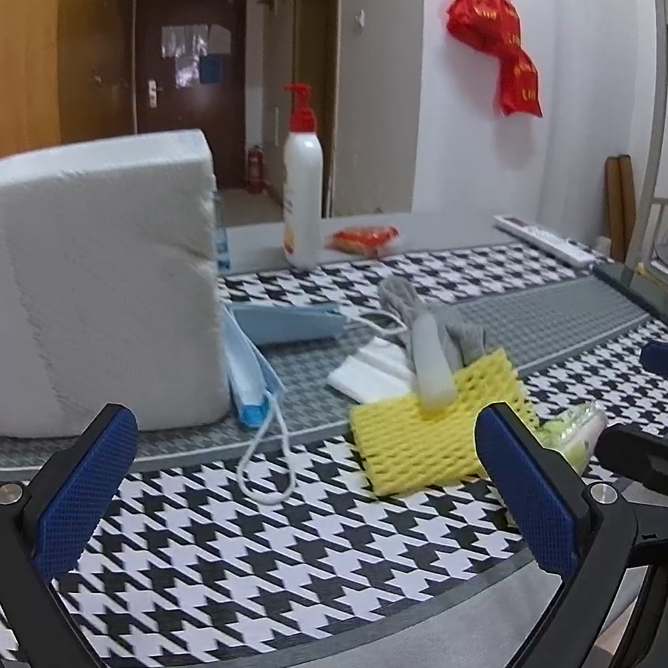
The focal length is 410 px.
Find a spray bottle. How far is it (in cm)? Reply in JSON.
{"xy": [303, 159], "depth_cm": 40.1}
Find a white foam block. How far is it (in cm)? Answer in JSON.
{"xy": [68, 269], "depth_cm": 17.4}
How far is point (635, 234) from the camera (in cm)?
114.1
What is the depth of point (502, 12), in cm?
113.2
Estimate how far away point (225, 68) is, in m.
3.36
